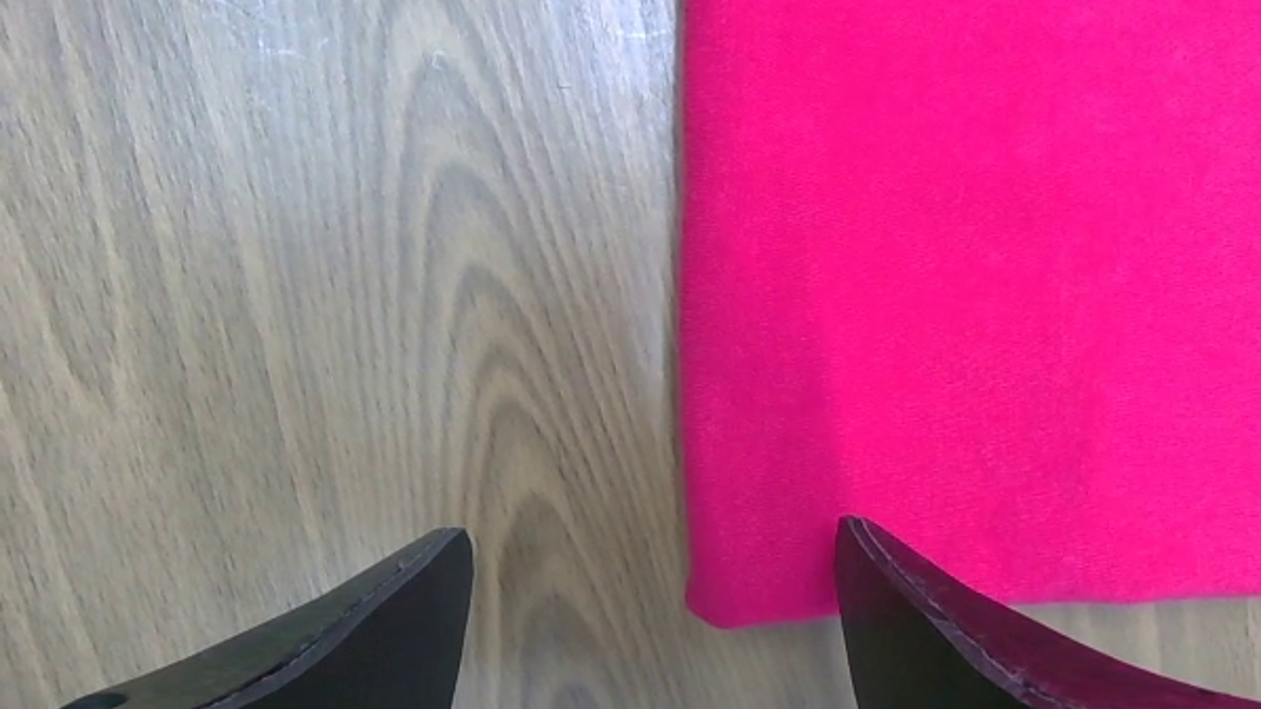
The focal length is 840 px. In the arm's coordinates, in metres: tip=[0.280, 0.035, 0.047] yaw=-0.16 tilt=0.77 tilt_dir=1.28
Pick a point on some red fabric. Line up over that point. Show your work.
Red fabric: at (1019, 171)
Going straight down, the gripper lands at: (639, 510)
Offset right in the image ≈ 0.074 m
Offset up in the image ≈ 0.067 m
Image right, in the arm's axes = (cos(yaw), sin(yaw)) = (cos(-0.16), sin(-0.16)) = (0.987, -0.159)
Image up, in the arm's axes = (-sin(yaw), cos(yaw)) = (0.159, 0.987)
Move = offset right × image right + offset up × image up = 0.074 × (0.987, -0.159) + 0.067 × (0.159, 0.987) = (0.084, 0.054) m
Goal = tip + move = (0.280, 0.035) + (0.084, 0.054) = (0.364, 0.089) m
Distance to move = √(0.084² + 0.054²) = 0.100 m
Lined up to begin with (within 0.02 m)? 0.100 ≥ 0.02, so no
